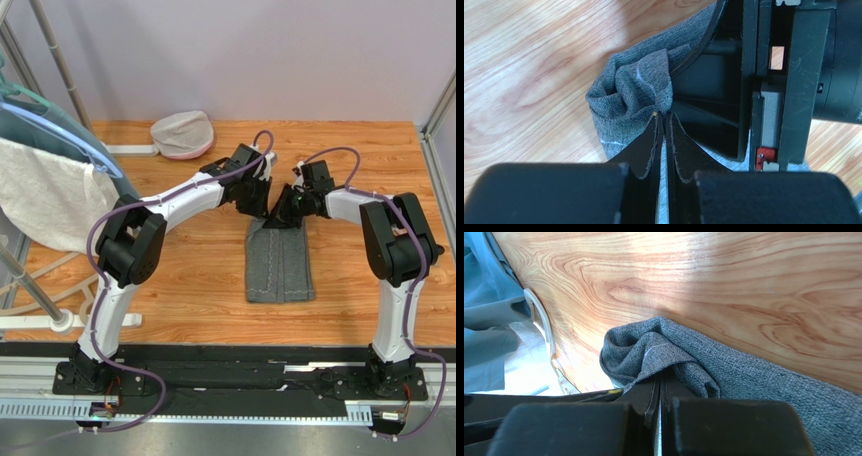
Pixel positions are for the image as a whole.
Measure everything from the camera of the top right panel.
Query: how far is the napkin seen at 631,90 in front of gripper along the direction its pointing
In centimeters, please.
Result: 1.7
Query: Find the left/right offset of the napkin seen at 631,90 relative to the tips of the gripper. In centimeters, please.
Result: 2.1 left
